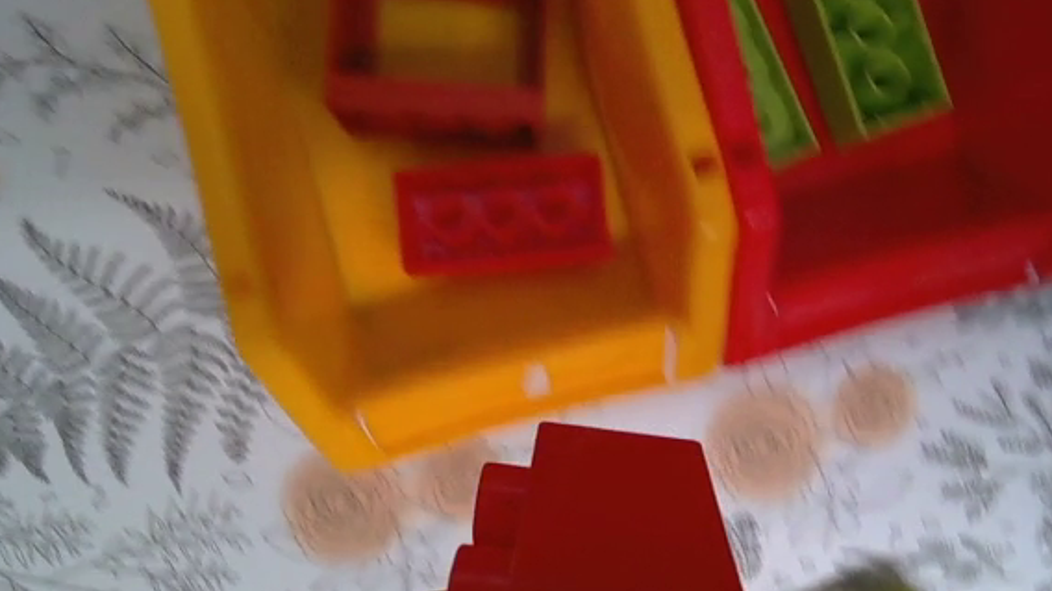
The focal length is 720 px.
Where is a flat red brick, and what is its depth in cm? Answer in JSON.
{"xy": [504, 213], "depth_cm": 22.3}
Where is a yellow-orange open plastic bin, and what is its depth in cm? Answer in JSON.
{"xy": [269, 254], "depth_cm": 17.5}
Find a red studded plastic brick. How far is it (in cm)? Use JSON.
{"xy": [593, 588], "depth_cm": 5.6}
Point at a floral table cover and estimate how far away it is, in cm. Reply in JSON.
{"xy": [104, 384], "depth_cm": 24.0}
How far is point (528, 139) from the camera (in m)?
0.23
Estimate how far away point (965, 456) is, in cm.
25.9
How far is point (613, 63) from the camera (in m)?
0.21
